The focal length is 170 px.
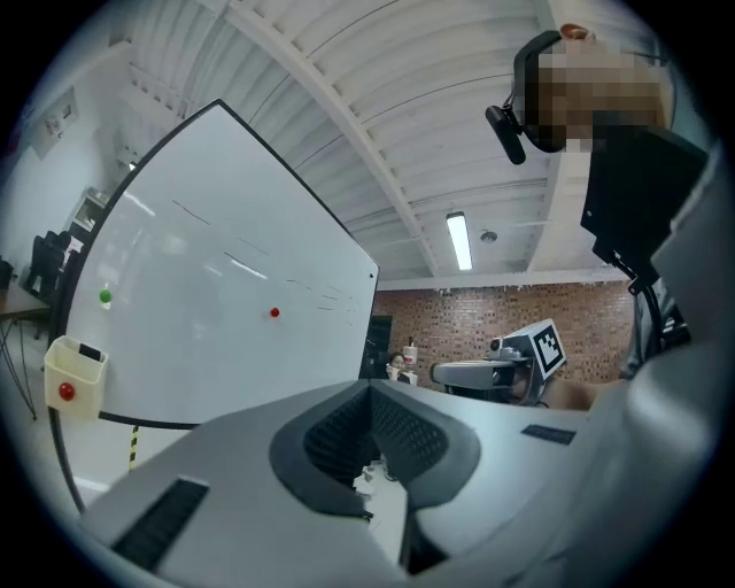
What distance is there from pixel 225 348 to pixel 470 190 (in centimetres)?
286.7

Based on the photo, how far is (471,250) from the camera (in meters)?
3.248

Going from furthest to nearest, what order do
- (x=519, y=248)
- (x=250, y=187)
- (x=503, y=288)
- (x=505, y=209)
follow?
(x=503, y=288) → (x=519, y=248) → (x=505, y=209) → (x=250, y=187)

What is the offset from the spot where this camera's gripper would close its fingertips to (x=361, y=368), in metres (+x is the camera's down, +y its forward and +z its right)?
(0.501, 1.085, -0.068)

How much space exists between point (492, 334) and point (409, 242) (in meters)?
2.523

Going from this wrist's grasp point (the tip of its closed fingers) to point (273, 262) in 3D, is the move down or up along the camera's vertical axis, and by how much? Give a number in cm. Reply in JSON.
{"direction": "up", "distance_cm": 16.8}

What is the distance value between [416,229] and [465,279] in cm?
189.8

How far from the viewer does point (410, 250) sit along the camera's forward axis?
3708 mm

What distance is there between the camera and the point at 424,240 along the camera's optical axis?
3.067m

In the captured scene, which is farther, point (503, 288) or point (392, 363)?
point (503, 288)

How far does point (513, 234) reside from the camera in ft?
8.253

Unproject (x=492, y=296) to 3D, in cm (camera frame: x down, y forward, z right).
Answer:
(11.1, 326.1, 261.7)

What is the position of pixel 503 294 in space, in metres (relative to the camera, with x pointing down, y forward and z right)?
(0.062, 3.147, 2.840)

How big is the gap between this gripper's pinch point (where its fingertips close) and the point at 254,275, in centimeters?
62.0

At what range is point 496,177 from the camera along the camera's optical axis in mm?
1672

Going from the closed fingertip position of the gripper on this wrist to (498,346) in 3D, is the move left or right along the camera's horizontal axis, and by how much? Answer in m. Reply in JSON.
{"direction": "right", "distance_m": 0.190}

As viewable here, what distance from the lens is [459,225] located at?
2009mm

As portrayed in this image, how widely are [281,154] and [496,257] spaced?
434.9cm

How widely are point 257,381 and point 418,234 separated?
2918 millimetres

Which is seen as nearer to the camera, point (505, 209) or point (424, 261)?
point (505, 209)

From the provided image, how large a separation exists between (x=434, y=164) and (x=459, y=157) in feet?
1.035

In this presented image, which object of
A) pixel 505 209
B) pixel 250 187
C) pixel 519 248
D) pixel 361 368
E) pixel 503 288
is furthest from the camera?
pixel 503 288

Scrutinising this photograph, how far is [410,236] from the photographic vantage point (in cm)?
322.0

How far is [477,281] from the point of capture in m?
3.543

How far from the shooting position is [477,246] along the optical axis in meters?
3.069

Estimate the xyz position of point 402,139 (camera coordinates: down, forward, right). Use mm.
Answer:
(-1701, 1551, 368)
